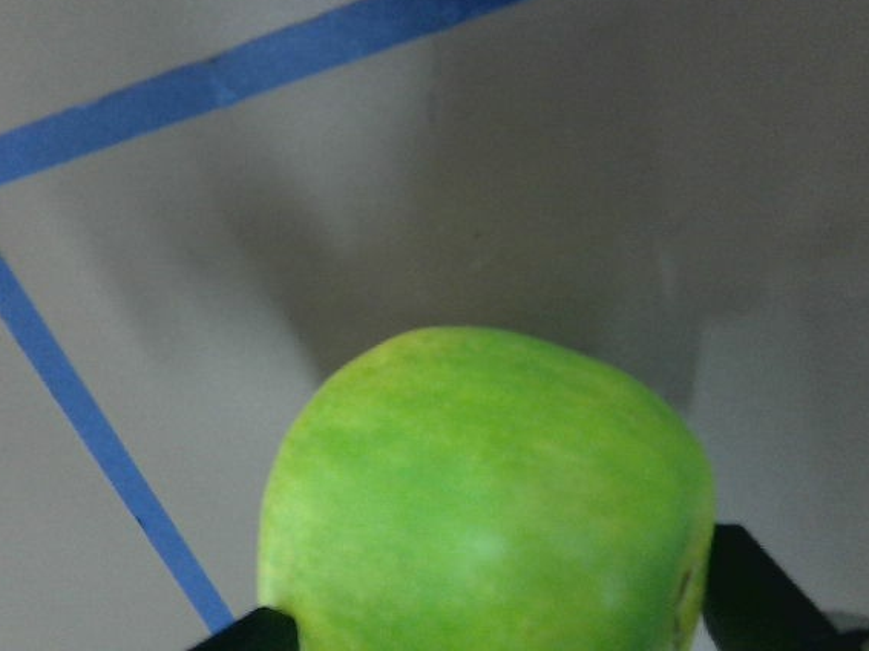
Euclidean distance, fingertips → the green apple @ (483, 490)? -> roughly 1.9 in
